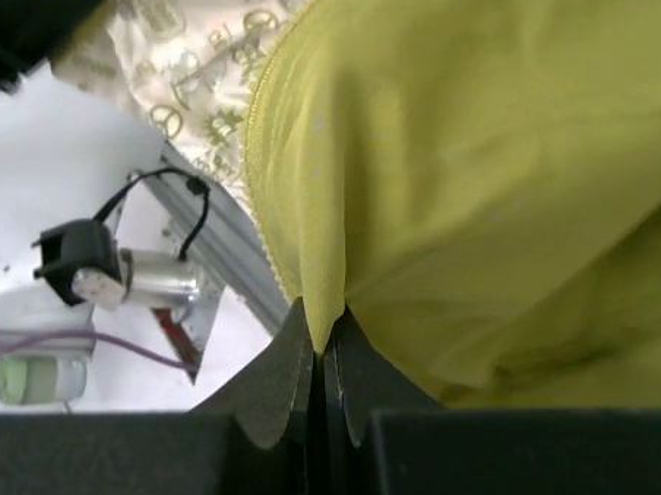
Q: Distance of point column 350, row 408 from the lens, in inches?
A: Looks like 3.1 inches.
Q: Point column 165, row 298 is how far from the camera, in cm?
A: About 66.2 centimetres from the camera.
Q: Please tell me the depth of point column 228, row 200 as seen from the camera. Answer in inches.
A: About 25.6 inches from the camera.
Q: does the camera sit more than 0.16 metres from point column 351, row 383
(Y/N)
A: N.
